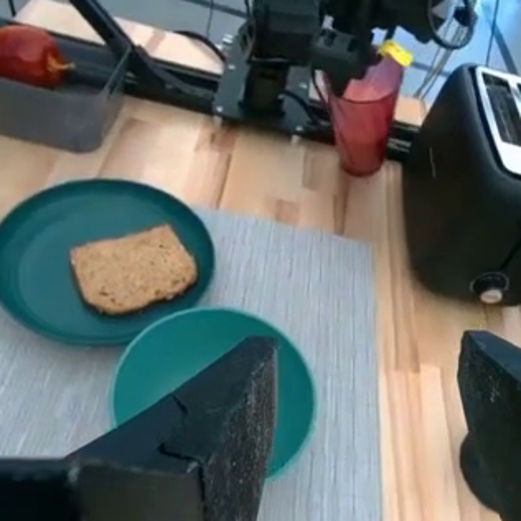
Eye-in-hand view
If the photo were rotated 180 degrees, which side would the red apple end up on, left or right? right
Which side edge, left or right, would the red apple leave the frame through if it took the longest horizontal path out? right
